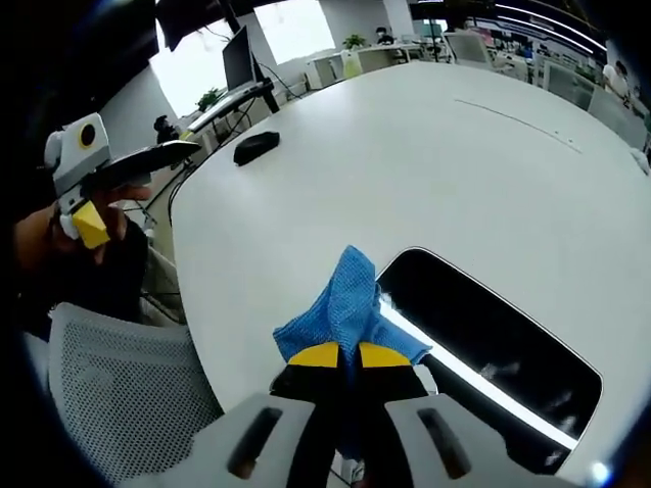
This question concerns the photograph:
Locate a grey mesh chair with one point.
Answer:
[132, 396]

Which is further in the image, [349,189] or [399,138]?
[399,138]

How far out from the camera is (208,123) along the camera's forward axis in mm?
622

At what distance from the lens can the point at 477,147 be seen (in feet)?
0.703

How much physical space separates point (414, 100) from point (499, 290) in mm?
427

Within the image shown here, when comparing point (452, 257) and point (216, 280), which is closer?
point (452, 257)

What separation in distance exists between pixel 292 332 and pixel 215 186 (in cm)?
37.0

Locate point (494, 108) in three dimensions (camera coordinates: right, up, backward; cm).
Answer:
(34.7, 28.8, -27.5)

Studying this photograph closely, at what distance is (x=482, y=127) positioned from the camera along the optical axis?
24.1cm

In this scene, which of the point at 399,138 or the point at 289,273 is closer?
the point at 289,273

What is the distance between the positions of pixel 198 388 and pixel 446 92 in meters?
0.702

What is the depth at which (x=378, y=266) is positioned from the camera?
16.4cm

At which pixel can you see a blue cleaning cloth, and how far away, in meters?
(340,305), 0.107 meters

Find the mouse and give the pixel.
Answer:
[253, 147]

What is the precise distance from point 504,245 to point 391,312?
0.114 metres

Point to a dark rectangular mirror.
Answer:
(489, 336)

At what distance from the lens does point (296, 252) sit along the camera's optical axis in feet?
0.657

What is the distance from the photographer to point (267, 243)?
22.1cm

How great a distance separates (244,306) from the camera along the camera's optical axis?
18.3 cm

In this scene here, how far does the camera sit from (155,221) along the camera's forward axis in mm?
2716

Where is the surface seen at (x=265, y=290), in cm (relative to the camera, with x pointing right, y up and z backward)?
(-5.5, -4.2, -18.6)
